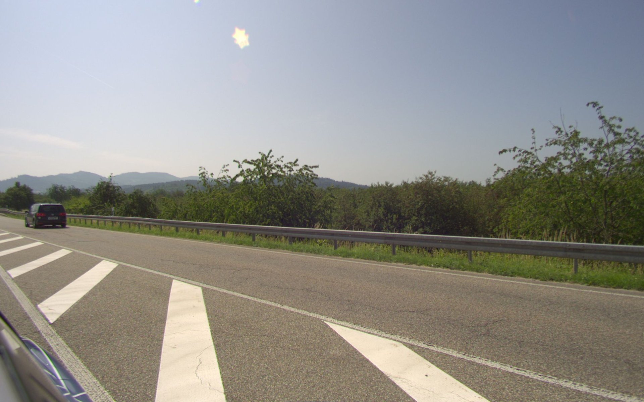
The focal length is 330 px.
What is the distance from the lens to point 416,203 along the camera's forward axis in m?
28.4

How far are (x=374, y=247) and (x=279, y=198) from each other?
1469cm

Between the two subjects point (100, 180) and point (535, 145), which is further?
point (100, 180)

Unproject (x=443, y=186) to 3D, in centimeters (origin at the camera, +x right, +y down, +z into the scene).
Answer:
(1021, -109, 2710)

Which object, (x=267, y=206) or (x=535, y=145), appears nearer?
(x=535, y=145)

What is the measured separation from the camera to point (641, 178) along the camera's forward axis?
34.5 ft

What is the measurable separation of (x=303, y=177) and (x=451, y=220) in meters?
12.4

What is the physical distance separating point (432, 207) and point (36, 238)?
24928 millimetres

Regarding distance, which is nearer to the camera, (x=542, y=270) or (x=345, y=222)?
(x=542, y=270)

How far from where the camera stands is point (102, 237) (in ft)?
54.6

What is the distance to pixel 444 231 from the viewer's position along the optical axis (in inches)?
1109

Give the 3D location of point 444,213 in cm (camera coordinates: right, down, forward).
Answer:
(994, 104, 2610)

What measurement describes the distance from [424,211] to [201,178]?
1842 cm

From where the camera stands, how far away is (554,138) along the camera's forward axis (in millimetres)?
11609

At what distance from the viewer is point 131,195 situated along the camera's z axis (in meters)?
41.2

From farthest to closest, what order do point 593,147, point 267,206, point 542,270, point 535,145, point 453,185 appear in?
point 453,185, point 267,206, point 535,145, point 593,147, point 542,270

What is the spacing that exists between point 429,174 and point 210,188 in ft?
60.4

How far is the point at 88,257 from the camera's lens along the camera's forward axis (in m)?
9.85

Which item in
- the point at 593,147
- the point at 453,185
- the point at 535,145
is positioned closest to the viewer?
the point at 593,147

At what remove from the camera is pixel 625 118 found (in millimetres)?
9903

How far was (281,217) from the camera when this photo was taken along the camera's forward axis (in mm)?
20302

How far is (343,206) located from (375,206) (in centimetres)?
315

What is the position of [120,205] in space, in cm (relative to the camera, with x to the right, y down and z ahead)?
(-2930, 84, 4985)
